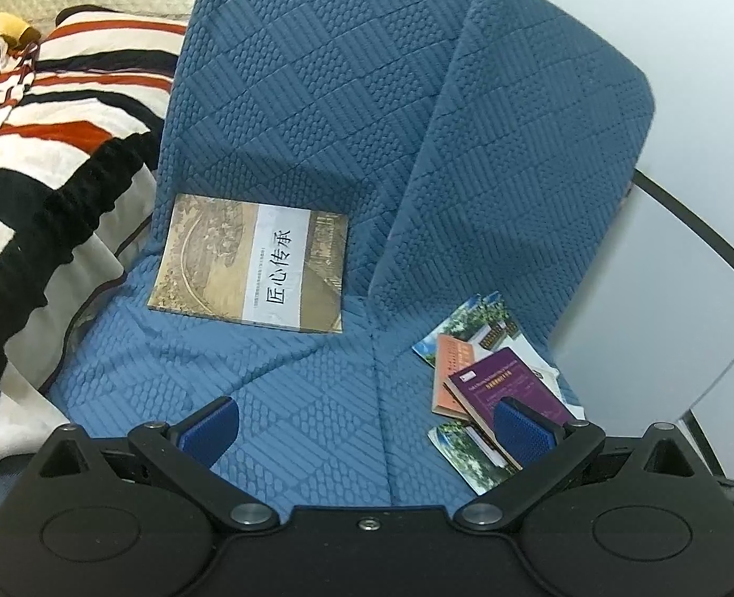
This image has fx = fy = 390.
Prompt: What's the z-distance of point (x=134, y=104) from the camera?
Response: ~23.2 in

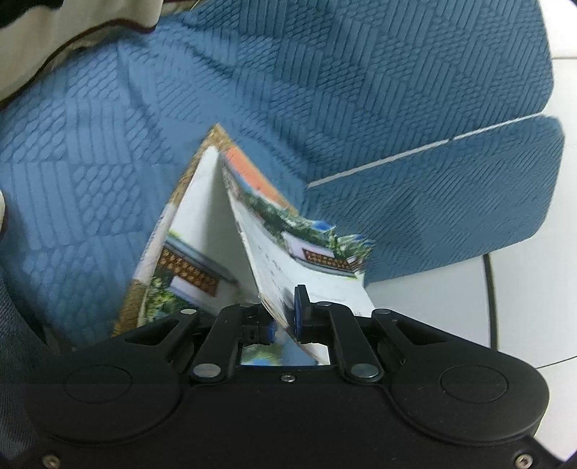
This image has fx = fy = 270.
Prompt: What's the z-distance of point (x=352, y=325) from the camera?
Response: ~3.4 in

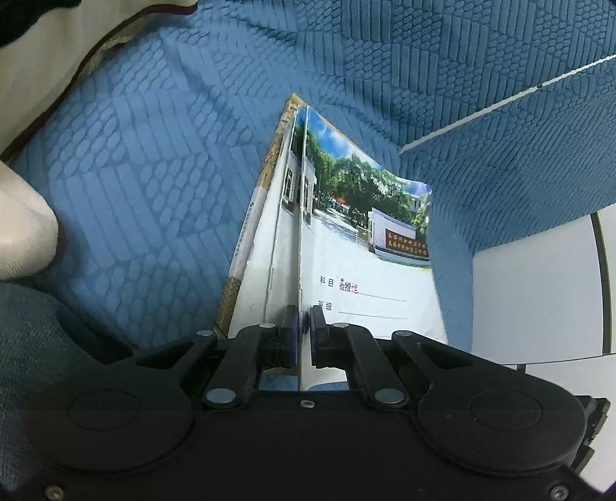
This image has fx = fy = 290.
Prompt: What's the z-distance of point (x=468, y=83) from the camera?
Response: ~12.1 in

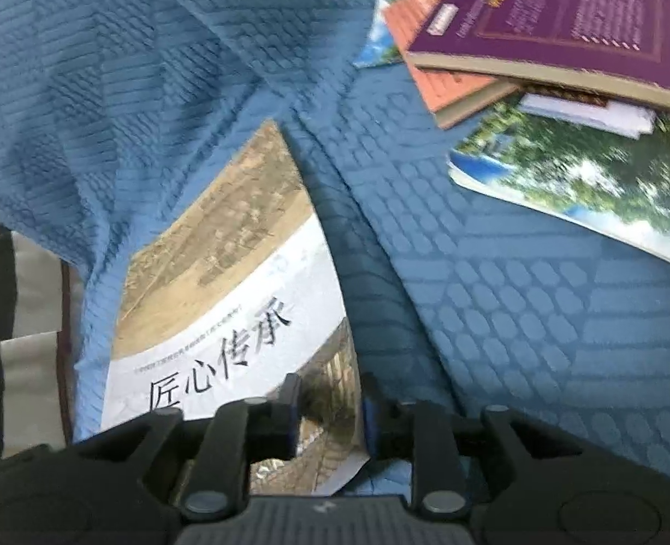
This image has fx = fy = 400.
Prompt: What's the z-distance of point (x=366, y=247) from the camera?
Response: ~8.7 in

